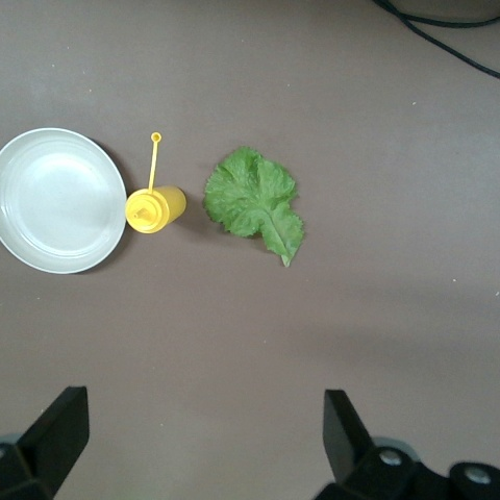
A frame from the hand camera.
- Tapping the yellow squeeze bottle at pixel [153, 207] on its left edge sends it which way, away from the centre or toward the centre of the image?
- toward the centre
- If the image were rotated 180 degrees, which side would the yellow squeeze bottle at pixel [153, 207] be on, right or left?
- right
